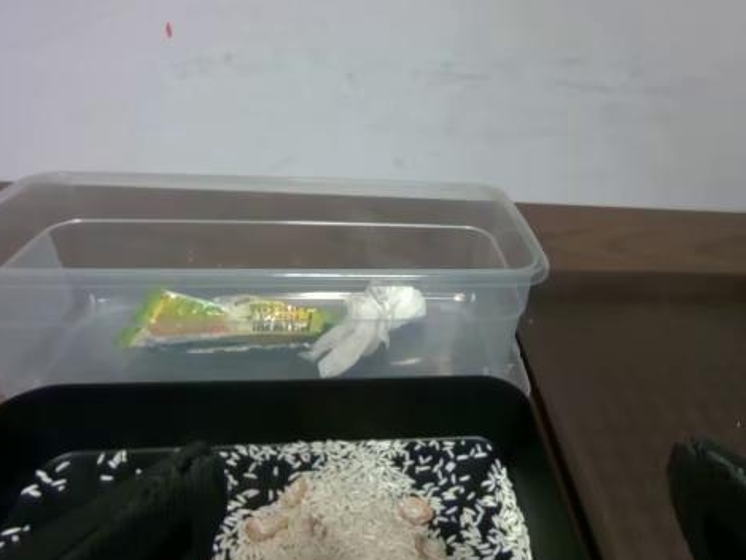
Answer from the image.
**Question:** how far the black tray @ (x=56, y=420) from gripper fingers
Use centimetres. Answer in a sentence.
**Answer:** From the fingertips, the distance to the black tray comes to 25.9 centimetres.

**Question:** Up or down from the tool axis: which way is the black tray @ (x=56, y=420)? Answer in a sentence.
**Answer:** To aim directly at the black tray @ (x=56, y=420), the end effector must shift, in its own frame, down.

